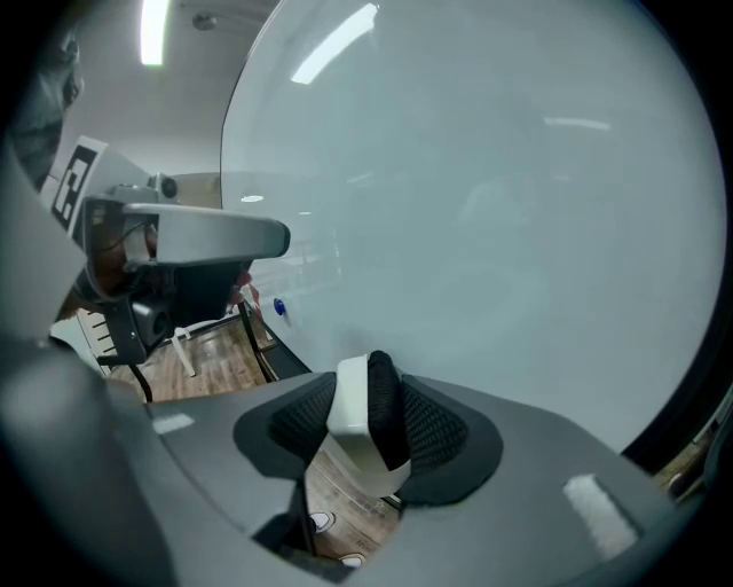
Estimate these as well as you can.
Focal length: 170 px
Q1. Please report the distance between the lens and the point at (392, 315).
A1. 12 cm

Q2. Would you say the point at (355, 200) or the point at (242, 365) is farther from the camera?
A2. the point at (242, 365)

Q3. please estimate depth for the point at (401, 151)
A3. 8 cm

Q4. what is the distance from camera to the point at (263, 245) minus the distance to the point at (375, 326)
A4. -4 cm

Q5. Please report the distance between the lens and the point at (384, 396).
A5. 9 cm

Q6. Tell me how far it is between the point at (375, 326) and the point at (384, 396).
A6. 5 cm

